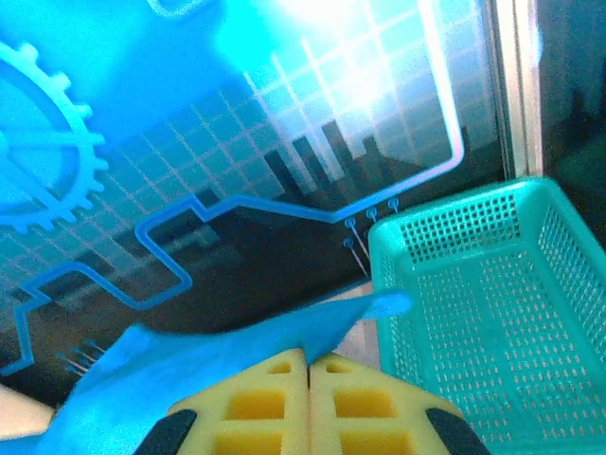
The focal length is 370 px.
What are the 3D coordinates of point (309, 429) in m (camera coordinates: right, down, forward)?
(0.001, 0.031, 0.058)

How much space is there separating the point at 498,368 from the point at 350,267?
10.76 inches

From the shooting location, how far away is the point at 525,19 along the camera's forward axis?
15.12 inches

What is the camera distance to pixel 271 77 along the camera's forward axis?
431 mm

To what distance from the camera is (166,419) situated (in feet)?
0.199

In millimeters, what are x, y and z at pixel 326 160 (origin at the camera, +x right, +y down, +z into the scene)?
(30, -97, 512)

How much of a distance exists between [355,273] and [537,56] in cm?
40.9

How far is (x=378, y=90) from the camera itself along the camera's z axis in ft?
1.498

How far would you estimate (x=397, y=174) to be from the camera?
0.541 metres

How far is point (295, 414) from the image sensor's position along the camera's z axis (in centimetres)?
6.2

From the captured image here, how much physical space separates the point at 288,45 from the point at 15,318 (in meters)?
0.629

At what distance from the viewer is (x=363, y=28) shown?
0.409 metres

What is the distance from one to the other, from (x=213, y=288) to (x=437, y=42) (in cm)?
49.7

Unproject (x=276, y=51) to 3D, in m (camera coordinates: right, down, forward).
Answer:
(-0.032, -0.201, 0.414)

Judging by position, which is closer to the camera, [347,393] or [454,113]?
[347,393]

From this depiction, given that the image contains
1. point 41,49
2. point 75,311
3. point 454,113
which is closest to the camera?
point 41,49

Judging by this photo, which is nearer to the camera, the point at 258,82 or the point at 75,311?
the point at 258,82

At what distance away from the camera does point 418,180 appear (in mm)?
551

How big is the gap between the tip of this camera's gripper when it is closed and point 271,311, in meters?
0.623

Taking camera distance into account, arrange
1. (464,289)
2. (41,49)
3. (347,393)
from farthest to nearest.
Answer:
(464,289)
(41,49)
(347,393)

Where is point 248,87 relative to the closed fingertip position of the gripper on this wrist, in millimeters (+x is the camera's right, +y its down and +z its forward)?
(-67, -204, 343)

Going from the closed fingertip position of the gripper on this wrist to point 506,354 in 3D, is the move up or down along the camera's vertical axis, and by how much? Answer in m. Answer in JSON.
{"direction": "down", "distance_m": 0.124}

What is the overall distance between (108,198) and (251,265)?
0.780ft

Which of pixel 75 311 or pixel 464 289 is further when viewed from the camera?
pixel 75 311

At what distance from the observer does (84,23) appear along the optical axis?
0.374m

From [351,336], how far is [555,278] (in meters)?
0.301

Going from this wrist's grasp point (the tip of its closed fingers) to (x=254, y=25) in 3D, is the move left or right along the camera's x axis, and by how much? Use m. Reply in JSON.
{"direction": "left", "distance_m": 0.055}
